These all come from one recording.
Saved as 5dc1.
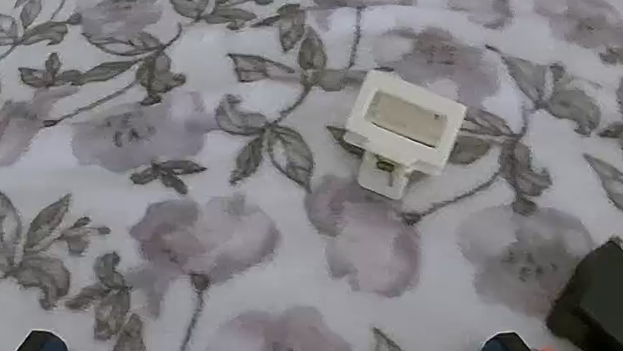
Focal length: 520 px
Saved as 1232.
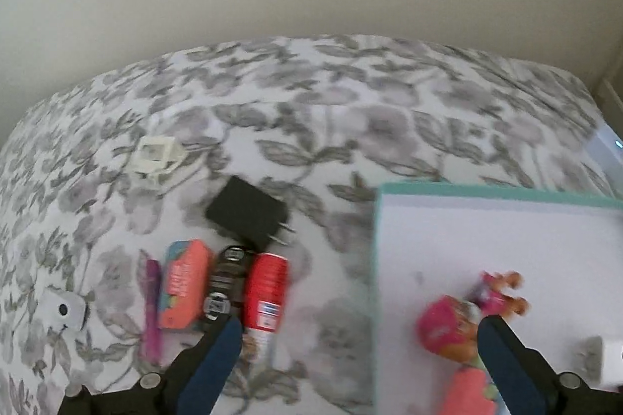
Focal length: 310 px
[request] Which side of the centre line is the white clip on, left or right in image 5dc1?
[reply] Right
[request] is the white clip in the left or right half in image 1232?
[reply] Left
